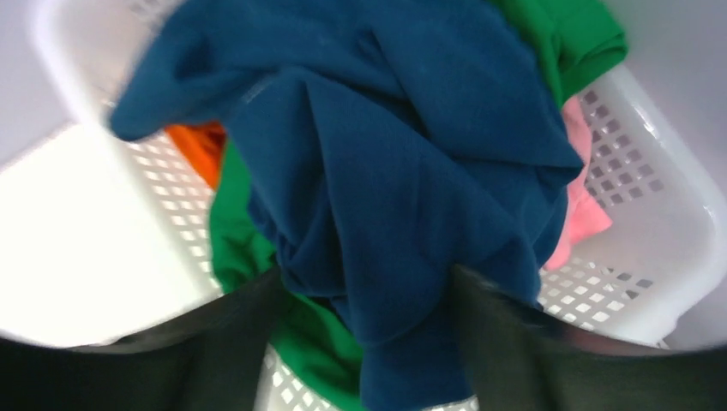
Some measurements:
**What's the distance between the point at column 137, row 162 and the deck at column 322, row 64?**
I can't answer that: there isn't a deck in the photo.

**Estimate the camera's range to the t-shirts at column 240, row 231.**
Approximately 19.9cm.

**What is the distance between the point at column 294, row 58 and the point at column 263, row 134, measured point to point?**
Approximately 2.9cm.

**Point to the navy t-shirt.**
column 386, row 171

**Find the basket. Give the pixel, then the depth in cm.**
column 669, row 240, 20.7cm

